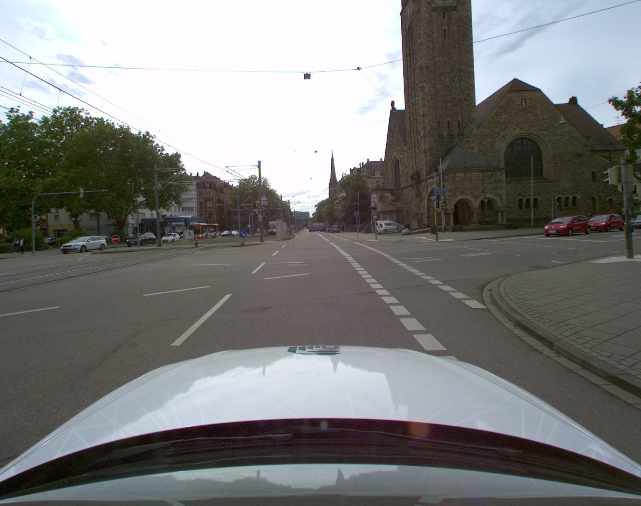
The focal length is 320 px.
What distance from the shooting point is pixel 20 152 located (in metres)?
46.4

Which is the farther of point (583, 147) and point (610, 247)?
point (583, 147)

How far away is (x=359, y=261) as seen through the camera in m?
12.7

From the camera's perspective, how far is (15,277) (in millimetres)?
10777

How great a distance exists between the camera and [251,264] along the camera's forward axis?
12.3m

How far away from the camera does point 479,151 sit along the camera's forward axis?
134ft

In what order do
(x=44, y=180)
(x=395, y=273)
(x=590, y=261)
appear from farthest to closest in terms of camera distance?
(x=44, y=180) → (x=590, y=261) → (x=395, y=273)

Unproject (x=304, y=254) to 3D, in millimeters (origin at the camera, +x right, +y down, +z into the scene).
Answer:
(-823, 51, 16183)

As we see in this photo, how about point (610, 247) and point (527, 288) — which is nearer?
point (527, 288)

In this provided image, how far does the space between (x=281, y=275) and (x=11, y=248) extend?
122 ft

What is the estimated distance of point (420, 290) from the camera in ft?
23.1

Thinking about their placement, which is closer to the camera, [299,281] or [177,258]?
[299,281]

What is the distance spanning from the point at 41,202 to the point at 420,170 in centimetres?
5650

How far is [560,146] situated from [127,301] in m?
53.6

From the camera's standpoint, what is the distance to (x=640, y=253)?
1199 centimetres

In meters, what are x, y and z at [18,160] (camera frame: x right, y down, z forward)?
(-47.70, -14.42, 47.71)

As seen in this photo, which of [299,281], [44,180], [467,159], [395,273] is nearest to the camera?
[299,281]

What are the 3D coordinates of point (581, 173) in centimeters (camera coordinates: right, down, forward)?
(3501, -1073, 4340)

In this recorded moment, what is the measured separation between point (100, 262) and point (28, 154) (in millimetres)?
51666

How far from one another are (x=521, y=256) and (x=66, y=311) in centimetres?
1433

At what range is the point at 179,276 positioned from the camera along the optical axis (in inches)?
386

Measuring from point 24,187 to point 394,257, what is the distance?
2282 inches

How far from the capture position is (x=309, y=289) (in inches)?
292
